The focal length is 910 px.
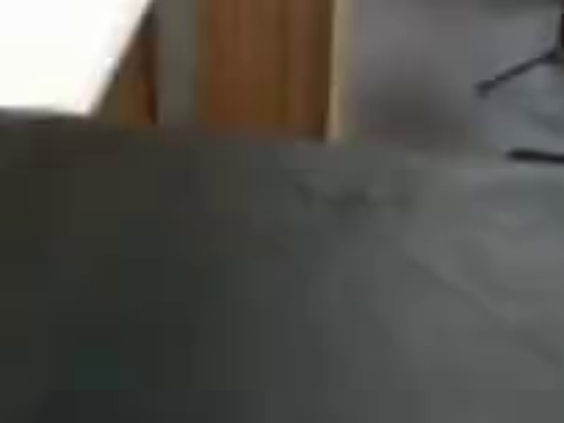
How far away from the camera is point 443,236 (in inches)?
14.82

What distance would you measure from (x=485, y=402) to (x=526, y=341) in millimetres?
37

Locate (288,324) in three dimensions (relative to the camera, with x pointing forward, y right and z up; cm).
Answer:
(32.7, 0.4, -4.1)

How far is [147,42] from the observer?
0.994 metres

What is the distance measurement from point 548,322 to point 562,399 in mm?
41

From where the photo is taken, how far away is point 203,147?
427mm

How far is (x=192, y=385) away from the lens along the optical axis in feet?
0.987

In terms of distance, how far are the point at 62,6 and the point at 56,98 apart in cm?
11.0

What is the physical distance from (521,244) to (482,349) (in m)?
0.071

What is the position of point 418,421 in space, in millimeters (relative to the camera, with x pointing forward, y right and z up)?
(289, 45, -68)

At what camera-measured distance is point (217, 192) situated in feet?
1.306

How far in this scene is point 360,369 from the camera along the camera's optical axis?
12.20 inches

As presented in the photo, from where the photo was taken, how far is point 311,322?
329 mm

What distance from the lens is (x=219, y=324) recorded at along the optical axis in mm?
326

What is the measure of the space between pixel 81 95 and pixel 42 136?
0.217 ft

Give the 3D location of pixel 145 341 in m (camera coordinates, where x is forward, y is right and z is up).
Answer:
(0.318, -0.045, -0.045)

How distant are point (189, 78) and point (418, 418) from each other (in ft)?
2.550

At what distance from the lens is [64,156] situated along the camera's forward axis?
0.414 meters
